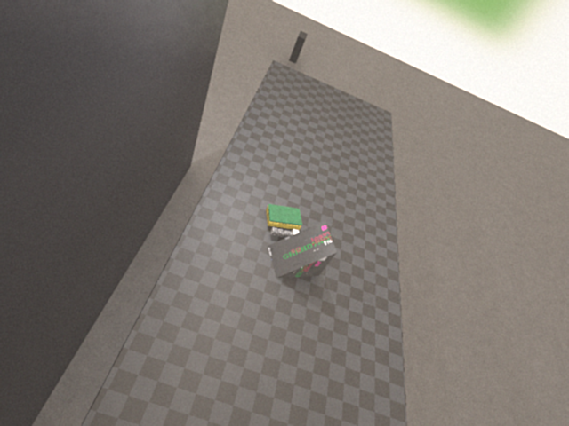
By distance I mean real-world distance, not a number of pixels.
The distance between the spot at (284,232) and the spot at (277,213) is 68 mm.
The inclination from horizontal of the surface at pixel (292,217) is 0 degrees.
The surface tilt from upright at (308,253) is 48 degrees.
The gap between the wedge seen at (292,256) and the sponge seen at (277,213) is 55 mm.
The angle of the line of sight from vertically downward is 46 degrees.
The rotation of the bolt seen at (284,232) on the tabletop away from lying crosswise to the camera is 0 degrees.
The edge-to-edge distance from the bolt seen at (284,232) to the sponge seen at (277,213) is 16 mm.
